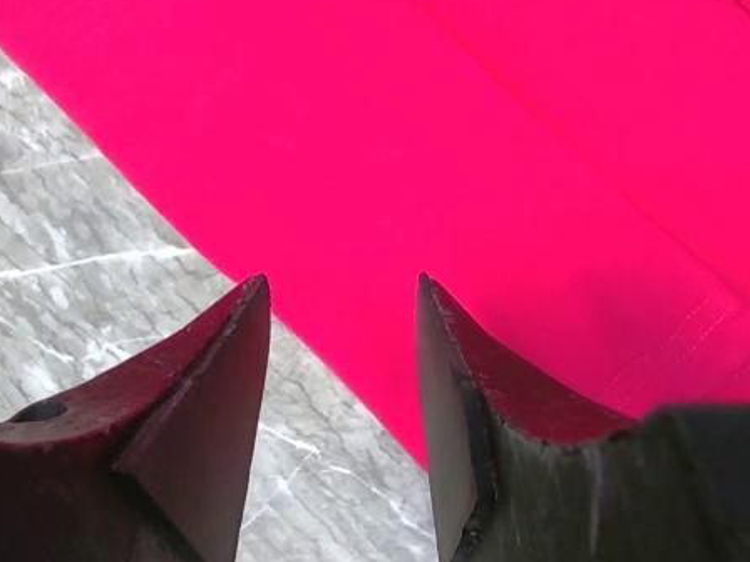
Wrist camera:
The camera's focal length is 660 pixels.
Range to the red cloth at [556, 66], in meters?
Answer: about 0.204 meters
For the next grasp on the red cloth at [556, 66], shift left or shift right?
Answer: right
